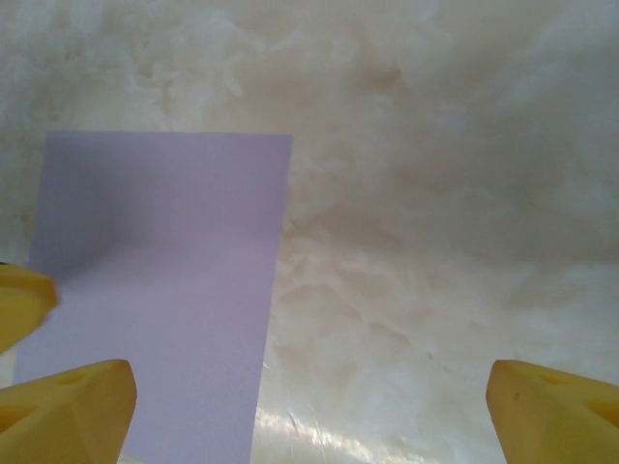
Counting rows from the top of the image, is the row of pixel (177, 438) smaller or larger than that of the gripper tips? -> larger
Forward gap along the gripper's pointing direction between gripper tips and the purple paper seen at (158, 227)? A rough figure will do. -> 0.14 meters
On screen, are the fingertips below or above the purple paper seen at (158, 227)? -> below
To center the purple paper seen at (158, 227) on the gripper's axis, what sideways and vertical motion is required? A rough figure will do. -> left by 0.09 meters, then down by 0.02 meters
